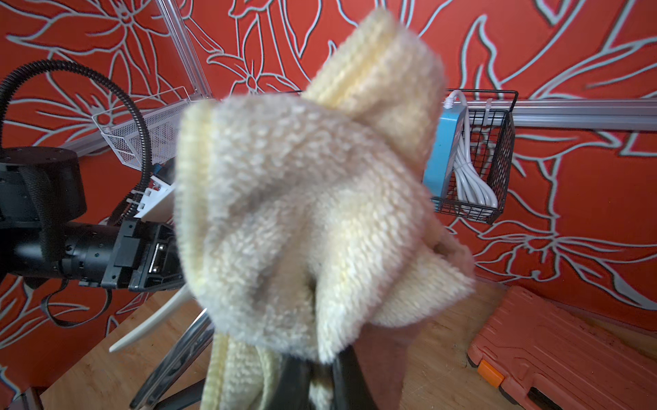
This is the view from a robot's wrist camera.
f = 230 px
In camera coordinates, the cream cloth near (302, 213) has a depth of 6.5 centimetres.
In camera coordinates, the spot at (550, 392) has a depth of 36.2 centimetres.
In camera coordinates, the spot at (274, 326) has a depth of 7.0 centimetres.
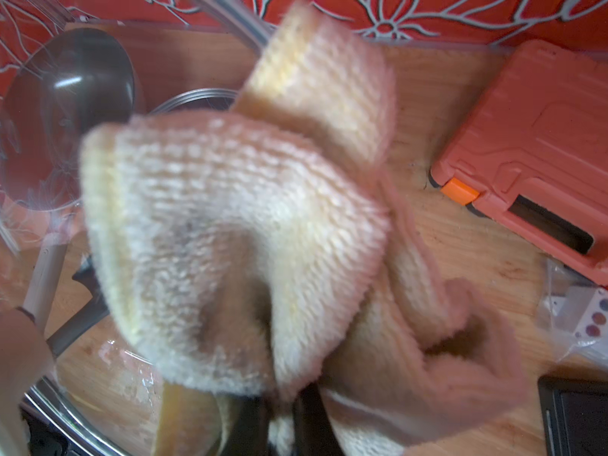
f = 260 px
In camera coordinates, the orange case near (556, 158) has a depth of 30.5 centimetres.
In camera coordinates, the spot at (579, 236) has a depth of 31.6 centimetres.
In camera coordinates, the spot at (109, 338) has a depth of 42.0 centimetres.
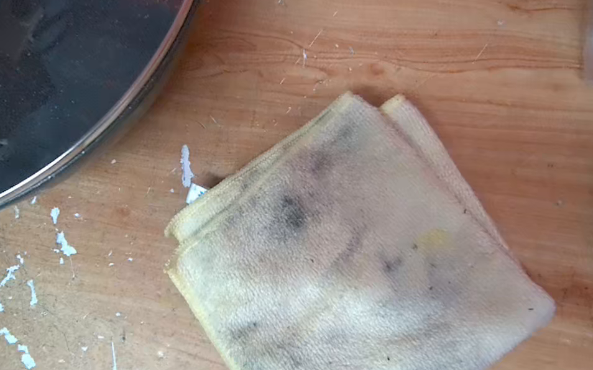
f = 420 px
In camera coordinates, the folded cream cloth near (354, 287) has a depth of 24.2 centimetres.
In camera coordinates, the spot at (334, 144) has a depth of 25.1 centimetres.
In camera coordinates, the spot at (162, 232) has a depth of 25.5 centimetres.
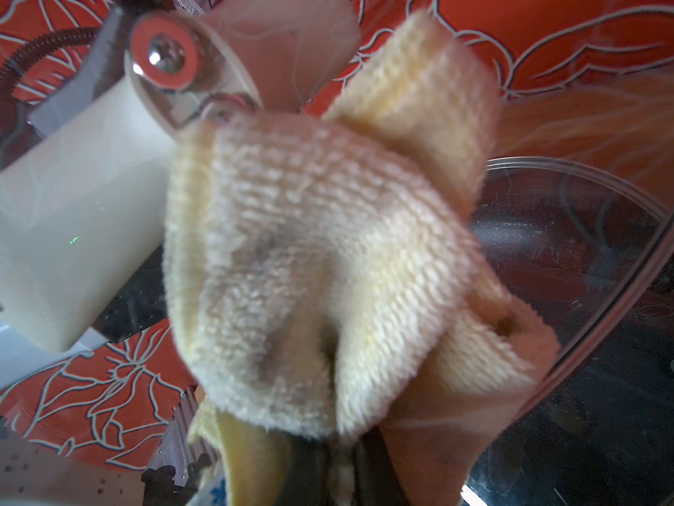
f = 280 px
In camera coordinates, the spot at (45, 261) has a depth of 9.7 centimetres.
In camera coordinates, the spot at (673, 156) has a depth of 26.9 centimetres.
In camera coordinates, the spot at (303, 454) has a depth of 6.9 centimetres.
